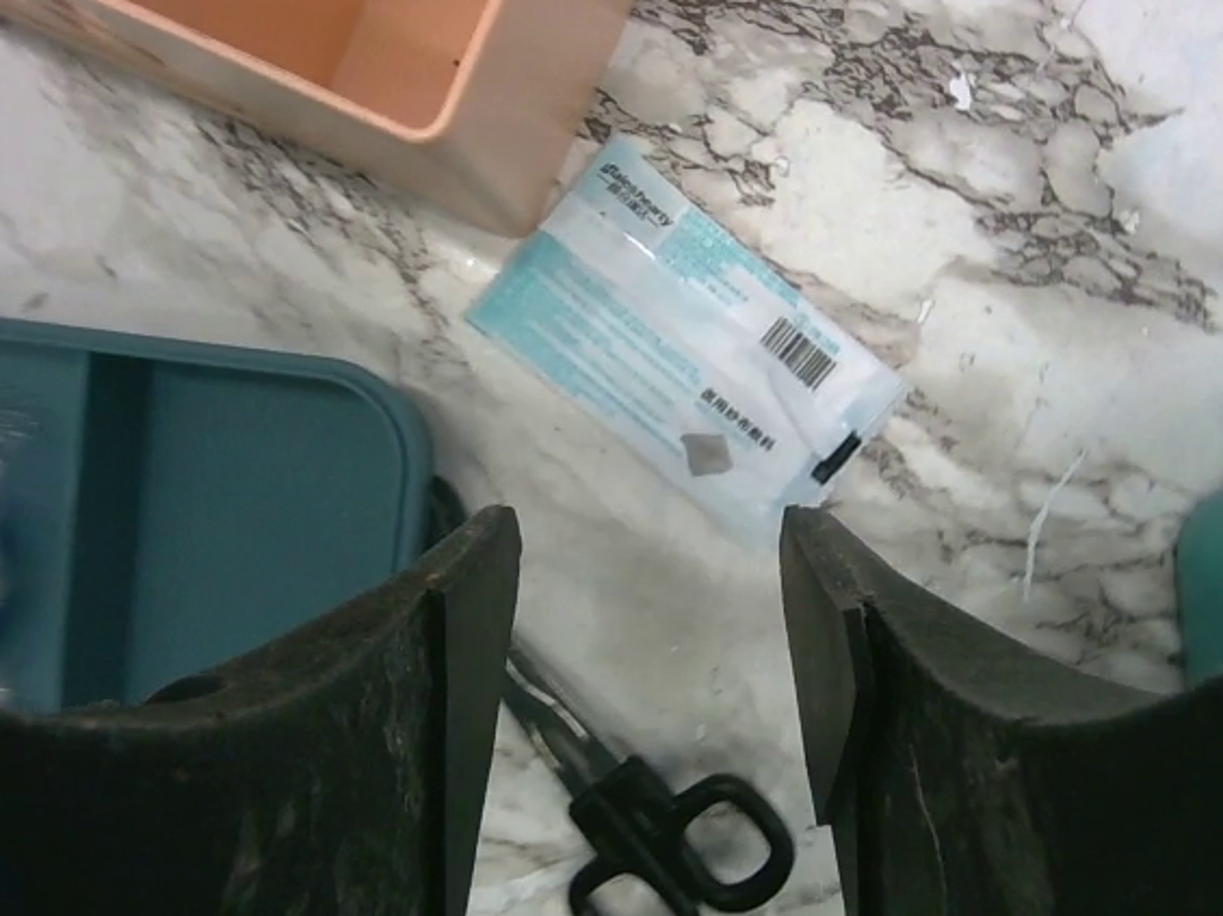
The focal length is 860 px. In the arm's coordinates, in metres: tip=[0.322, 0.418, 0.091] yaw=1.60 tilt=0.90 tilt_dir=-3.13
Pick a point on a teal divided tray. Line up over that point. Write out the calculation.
Teal divided tray: at (200, 499)
Spot straight below the gripper: (654, 493)
Offset right in the picture ≈ -0.113 m
Offset up in the picture ≈ 0.000 m
Picture right, in the arm's axes = (cos(yaw), sin(yaw)) = (cos(1.60), sin(1.60)) = (-0.029, 1.000)
Picture up, in the arm's axes = (-sin(yaw), cos(yaw)) = (-1.000, -0.029)
Move = offset right × picture right + offset up × picture up = -0.113 × (-0.029, 1.000) + 0.000 × (-1.000, -0.029) = (0.003, -0.113) m
Target = tip + move = (0.322, 0.418) + (0.003, -0.113) = (0.325, 0.305) m
Distance to move = √(0.003² + (-0.113)²) = 0.113 m
Already lined up (within 0.02 m)? 0.113 ≥ 0.02, so no
